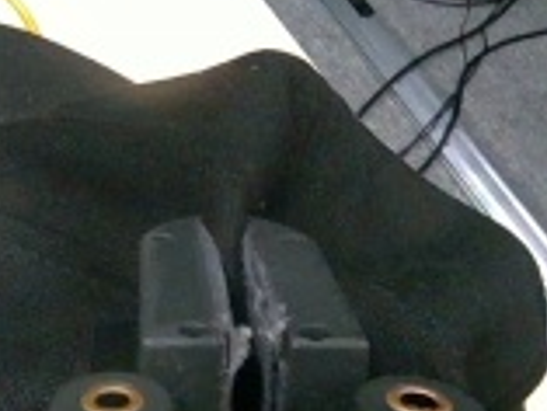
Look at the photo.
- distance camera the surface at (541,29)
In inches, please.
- I'd estimate 66.7 in.
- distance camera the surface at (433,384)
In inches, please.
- Roughly 3.1 in.
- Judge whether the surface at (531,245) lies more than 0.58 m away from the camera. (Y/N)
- Y
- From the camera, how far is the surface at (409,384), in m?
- The depth is 0.078 m.
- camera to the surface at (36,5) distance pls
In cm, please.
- Roughly 56.0 cm.
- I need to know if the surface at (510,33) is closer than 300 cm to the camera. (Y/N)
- Y
